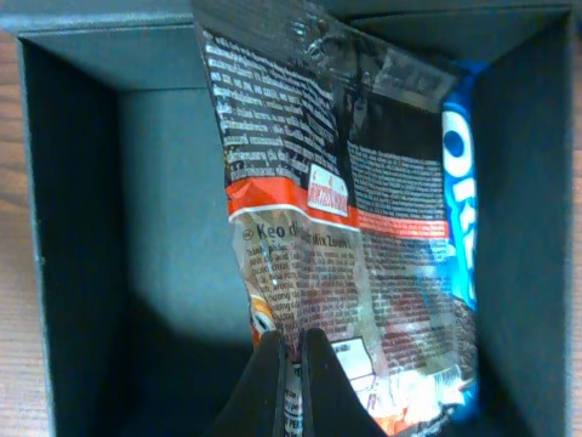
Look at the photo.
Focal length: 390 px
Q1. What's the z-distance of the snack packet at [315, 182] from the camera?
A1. 12.2 centimetres

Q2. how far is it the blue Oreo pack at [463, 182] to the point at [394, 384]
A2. 9.1 centimetres

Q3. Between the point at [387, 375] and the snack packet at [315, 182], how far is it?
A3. 7.6 centimetres

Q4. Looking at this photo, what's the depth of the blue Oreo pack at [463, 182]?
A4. 17.4 centimetres

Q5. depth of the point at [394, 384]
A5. 14.5 centimetres

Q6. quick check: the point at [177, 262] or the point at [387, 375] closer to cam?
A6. the point at [387, 375]

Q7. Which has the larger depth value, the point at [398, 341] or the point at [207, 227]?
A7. the point at [207, 227]

